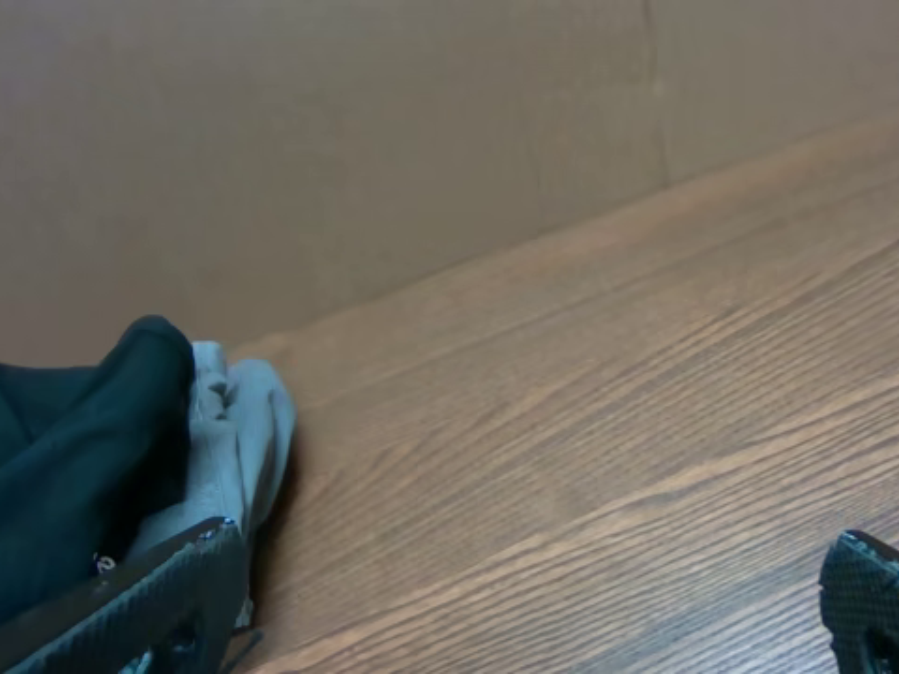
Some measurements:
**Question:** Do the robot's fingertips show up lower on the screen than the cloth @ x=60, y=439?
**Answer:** Yes.

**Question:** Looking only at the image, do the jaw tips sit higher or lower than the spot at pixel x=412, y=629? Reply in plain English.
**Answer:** In the image, the jaw tips appear higher than the spot at pixel x=412, y=629.

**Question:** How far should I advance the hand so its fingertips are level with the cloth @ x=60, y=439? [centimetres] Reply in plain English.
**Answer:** Looking down the gripper's axis, the fingertips are behind the cloth @ x=60, y=439 by 12.6 cm.

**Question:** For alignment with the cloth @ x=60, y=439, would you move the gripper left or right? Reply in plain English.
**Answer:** To bring the tool in line with the cloth @ x=60, y=439, nudge it left.

